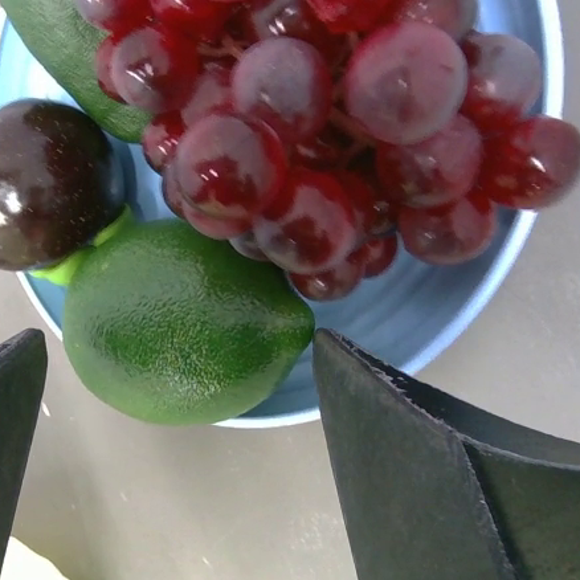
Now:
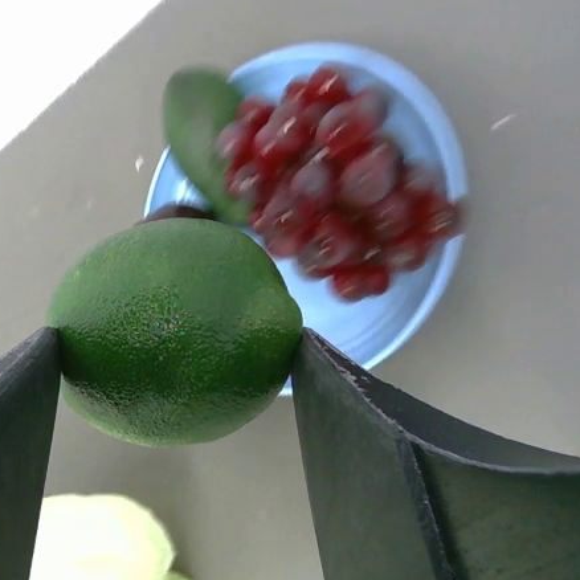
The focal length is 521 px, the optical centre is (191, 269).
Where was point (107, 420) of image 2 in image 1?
moved
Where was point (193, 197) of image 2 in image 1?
[65, 94]
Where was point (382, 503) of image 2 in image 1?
on the gripper
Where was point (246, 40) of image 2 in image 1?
out of view
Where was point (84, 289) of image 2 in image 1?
moved
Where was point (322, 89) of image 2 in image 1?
out of view
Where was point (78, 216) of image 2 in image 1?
out of view
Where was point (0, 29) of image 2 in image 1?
out of view
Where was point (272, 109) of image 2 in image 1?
out of view
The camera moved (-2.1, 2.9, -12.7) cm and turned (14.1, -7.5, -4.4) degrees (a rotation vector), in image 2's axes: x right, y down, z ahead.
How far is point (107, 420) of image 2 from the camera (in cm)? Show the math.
Same point in image 1: it moved, so can't triangulate
Estimated depth ~ 13.7 cm
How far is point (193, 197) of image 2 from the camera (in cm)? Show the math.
Same point in image 1: (65, 94)
Lens distortion: small
With the camera's turn undone = (65, 94) rotated by (-14.1, 7.5, 4.4) degrees = (148, 225)
Disparity in x = 148 - 193 = -45 px
Pixels from centre = 148 - 191 = -43 px
Depth = (focal length * move right - pixels from centre * move ahead) / disparity = (521 * (-2.1) - (-43) * (-12.7)) / (-45) = (-1094.1 - 546.1) / (-45) = -1640.2 / (-45) = 36.4 cm
